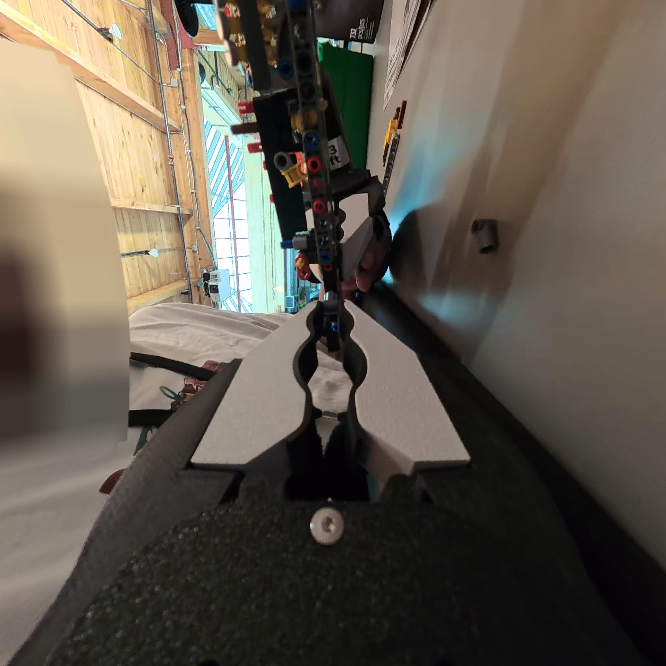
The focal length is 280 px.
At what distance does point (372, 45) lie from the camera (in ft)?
1.721

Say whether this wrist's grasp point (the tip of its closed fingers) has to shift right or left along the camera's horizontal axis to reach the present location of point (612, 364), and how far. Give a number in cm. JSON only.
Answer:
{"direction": "right", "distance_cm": 7.5}

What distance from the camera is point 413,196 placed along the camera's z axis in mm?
248

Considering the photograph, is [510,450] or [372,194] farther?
[372,194]

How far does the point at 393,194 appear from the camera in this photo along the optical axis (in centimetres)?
32.8

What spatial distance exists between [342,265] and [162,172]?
18.563 ft

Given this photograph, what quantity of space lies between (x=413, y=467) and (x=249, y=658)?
0.135 ft

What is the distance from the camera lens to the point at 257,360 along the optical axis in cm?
9.5

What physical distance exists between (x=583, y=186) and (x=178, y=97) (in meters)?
6.209

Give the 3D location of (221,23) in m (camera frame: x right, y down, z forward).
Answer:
(-0.042, -0.117, 0.106)

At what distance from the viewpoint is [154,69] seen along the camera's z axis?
4.161 meters

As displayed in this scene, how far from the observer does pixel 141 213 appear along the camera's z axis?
13.176 ft

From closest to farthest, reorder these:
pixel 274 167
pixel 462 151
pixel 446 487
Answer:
pixel 446 487, pixel 274 167, pixel 462 151

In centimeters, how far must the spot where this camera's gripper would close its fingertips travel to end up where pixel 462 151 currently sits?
11.7

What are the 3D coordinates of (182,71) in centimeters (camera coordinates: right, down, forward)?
(-232.7, -404.5, 432.4)

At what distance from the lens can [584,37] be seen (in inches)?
3.37

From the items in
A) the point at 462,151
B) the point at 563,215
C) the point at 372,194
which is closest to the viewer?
the point at 563,215

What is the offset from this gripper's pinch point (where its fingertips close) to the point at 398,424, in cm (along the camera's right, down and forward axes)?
(1.8, 3.9, -8.0)

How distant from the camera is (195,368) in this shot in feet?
1.002

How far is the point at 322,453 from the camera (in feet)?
0.742

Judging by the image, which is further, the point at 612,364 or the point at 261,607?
the point at 612,364

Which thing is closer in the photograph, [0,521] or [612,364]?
[612,364]

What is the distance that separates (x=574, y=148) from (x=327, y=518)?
12.5cm

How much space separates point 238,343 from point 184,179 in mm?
5709

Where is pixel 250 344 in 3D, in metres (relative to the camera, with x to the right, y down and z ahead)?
(-0.106, 0.015, 0.360)

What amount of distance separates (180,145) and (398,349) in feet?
19.830

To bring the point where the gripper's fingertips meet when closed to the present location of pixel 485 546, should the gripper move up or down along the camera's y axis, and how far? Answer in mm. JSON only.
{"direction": "down", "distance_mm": 51}
